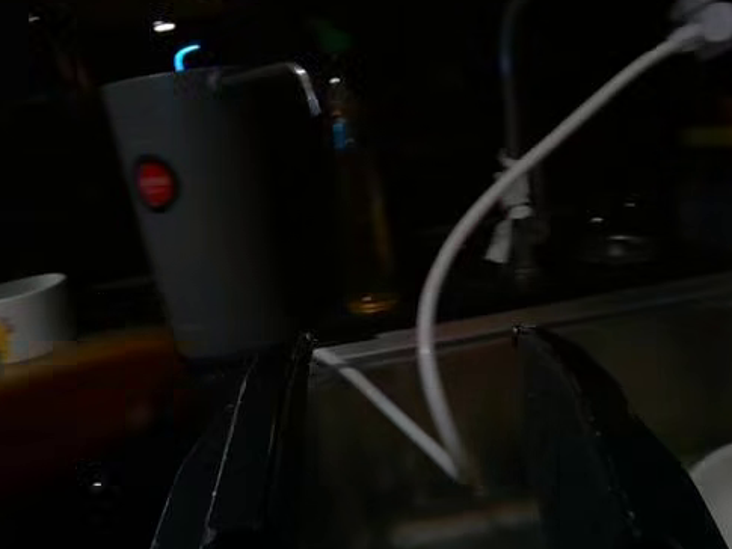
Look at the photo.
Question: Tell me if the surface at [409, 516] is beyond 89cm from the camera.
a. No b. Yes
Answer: a

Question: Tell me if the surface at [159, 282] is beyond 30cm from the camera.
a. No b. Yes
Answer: b

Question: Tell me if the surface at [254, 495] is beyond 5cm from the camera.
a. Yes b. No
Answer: a

